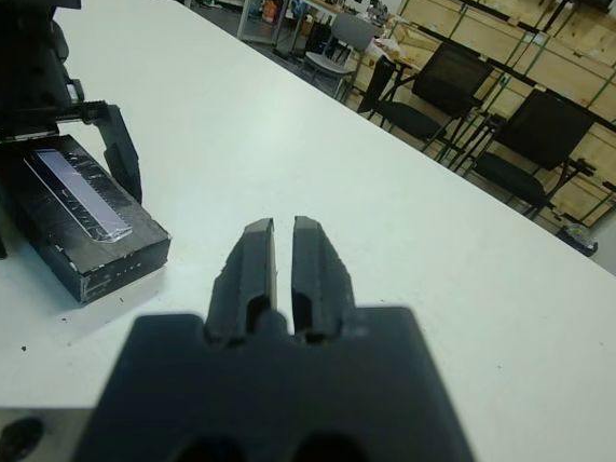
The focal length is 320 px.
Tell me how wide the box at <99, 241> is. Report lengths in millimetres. 60
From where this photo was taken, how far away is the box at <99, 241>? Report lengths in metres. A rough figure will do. 0.18
